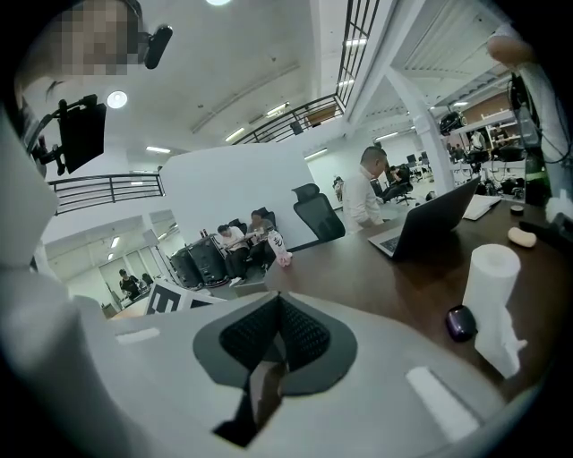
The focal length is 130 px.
Pixel (379, 129) sits deeper in the scene than pixel (212, 239), by 1.08 meters.
The distance from pixel (212, 239) to pixel (206, 244) is 0.19 meters.
Relative to pixel (311, 125), pixel (225, 126) is further back by 1.75 meters.
In this image, the depth of pixel (206, 244) is roughly 2.54 meters.
The estimated distance from pixel (184, 148) to pixel (343, 141) is 6.02 meters.
Along the camera's viewing axis, pixel (343, 141) is 4.06 meters out.
The estimated distance from pixel (379, 129) to pixel (225, 126) is 6.56 meters.
The camera sees pixel (184, 148) at a depth of 4.23 meters.
